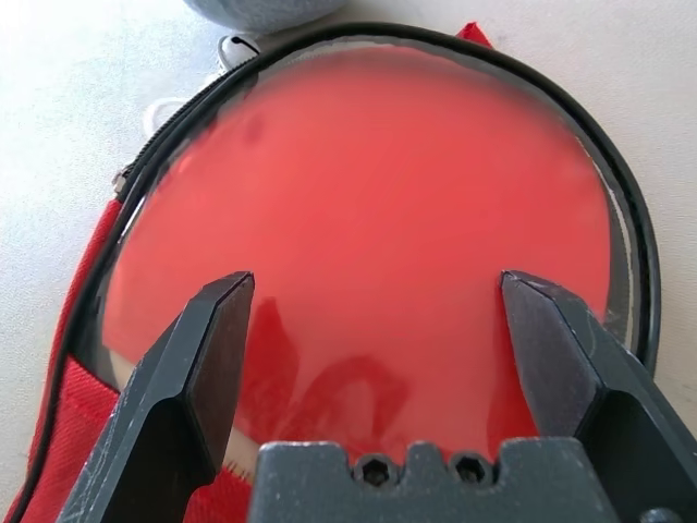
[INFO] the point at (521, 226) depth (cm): 13.6
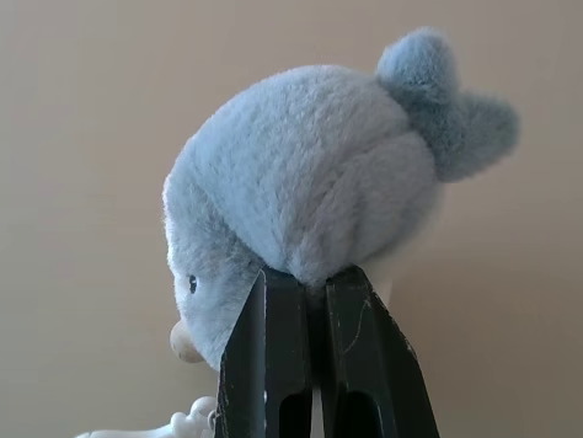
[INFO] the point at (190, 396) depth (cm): 14.4
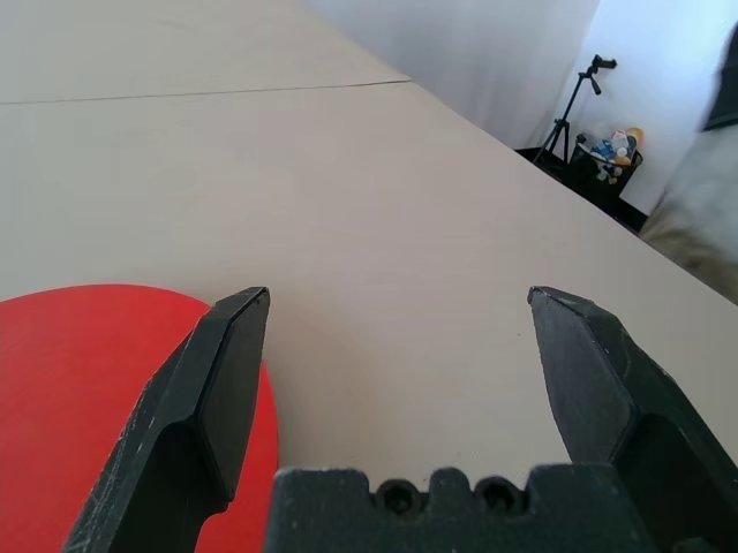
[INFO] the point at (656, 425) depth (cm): 7.3
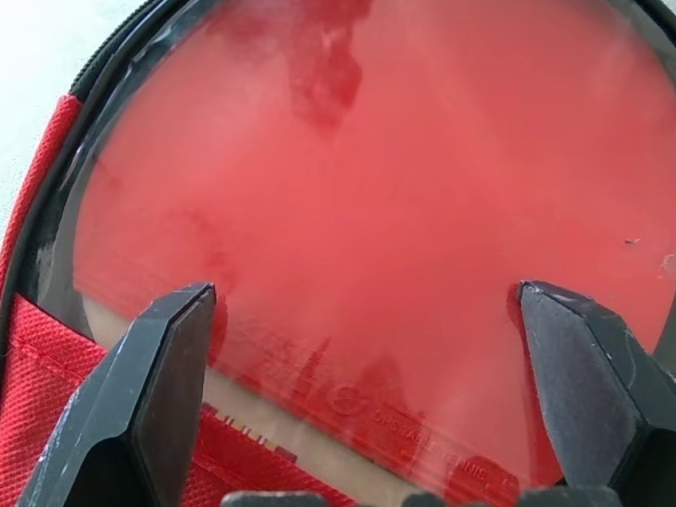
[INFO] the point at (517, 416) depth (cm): 12.0
